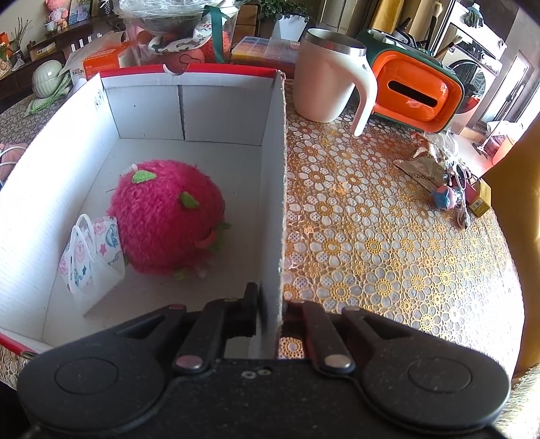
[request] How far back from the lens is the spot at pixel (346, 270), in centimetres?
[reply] 23.9cm.
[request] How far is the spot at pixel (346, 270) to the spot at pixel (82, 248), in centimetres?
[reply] 24.6cm.
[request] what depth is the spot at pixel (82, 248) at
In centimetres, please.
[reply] 17.2cm.
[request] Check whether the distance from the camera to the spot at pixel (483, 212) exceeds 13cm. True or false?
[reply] True.
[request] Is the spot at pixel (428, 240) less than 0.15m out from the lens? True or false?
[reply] False.
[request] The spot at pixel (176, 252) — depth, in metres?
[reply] 0.165m.
